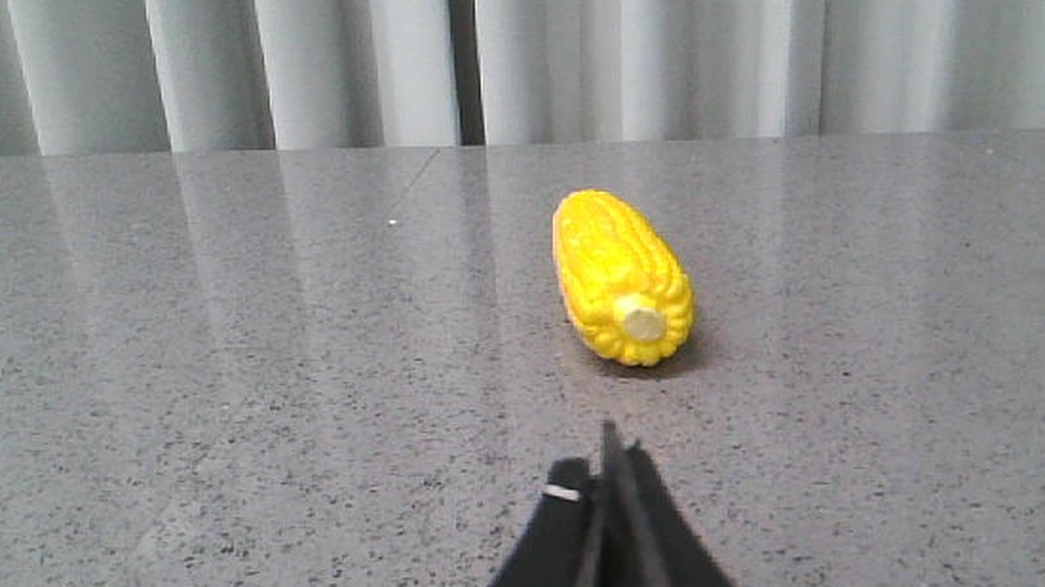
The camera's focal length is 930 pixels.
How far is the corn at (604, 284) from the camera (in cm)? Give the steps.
Real span ≈ 5.0 cm
Endpoints: (567, 310), (665, 245)
Span in pixels = √((665 - 567)² + (310 - 245)²) = 118 px
Depth = focal length · real span / span in pixels = 930 · 5.0 / 118 = 39.4 cm
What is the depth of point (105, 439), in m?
0.341
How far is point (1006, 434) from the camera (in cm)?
32.5
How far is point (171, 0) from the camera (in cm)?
72.9
